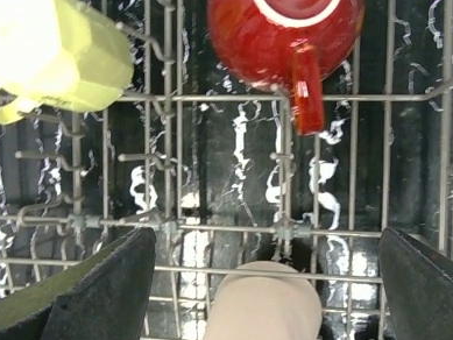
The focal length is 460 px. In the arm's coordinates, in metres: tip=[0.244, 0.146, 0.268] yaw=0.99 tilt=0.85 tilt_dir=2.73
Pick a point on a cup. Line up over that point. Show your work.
Cup: pixel (285, 1)
Spot straight below the gripper: (327, 192)
Offset right in the image: about -0.013 m
Offset up in the image: about 0.120 m
Image right, in the arm's axes = (cos(yaw), sin(yaw)) = (cos(0.99), sin(0.99)) = (0.549, 0.836)
Image up, in the arm's axes = (-sin(yaw), cos(yaw)) = (-0.836, 0.549)
Move = offset right * image right + offset up * image up = -0.013 * (0.549, 0.836) + 0.120 * (-0.836, 0.549) = (-0.107, 0.055) m
Goal = tip + move = (0.244, 0.146) + (-0.107, 0.055) = (0.137, 0.201) m
Length of the move = sqrt((-0.107)^2 + 0.055^2) = 0.120 m
Lined up already (within 0.02 m)? 0.120 >= 0.02, so no
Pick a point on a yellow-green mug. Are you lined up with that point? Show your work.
Yellow-green mug: pixel (40, 44)
Spot straight below the gripper: (327, 192)
Offset right in the image: about -0.161 m
Offset up in the image: about 0.099 m
Image right, in the arm's axes = (cos(yaw), sin(yaw)) = (cos(0.99), sin(0.99)) = (0.549, 0.836)
Image up, in the arm's axes = (-sin(yaw), cos(yaw)) = (-0.836, 0.549)
Move = offset right * image right + offset up * image up = -0.161 * (0.549, 0.836) + 0.099 * (-0.836, 0.549) = (-0.171, -0.080) m
Goal = tip + move = (0.244, 0.146) + (-0.171, -0.080) = (0.073, 0.066) m
Length of the move = sqrt((-0.171)^2 + (-0.080)^2) = 0.189 m
Lined up (within 0.02 m)? 0.189 >= 0.02, so no
